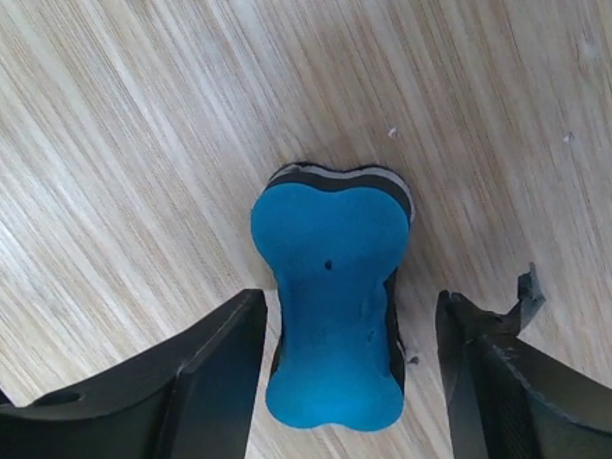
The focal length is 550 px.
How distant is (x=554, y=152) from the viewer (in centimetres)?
12.8

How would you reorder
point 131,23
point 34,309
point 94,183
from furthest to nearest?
point 34,309 > point 94,183 > point 131,23

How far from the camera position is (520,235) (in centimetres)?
13.9

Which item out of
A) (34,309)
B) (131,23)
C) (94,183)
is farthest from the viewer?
(34,309)

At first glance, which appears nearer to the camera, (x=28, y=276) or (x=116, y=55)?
(x=116, y=55)

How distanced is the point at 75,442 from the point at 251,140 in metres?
0.092

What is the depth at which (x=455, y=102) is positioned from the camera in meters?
0.127

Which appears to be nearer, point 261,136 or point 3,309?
point 261,136

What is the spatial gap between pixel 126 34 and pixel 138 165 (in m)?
0.033

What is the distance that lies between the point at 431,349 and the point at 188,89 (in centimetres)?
9.8

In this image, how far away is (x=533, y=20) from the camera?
11.6cm

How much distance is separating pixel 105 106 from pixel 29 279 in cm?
6.3

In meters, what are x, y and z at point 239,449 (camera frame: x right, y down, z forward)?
(-0.015, 0.049, 0.124)

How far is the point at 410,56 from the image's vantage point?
124 millimetres

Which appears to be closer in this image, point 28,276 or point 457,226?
point 457,226

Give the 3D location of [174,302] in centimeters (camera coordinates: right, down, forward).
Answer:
(-3.8, 2.1, 16.6)

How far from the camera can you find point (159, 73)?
13.6 cm

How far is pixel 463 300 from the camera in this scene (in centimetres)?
12.7

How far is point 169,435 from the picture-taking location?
0.084 m

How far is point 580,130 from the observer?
12.5 centimetres

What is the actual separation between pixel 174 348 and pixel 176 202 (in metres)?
0.055

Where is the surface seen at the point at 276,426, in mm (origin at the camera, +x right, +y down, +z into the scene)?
(-9, 65, 182)

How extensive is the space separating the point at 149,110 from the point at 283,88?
3.5cm
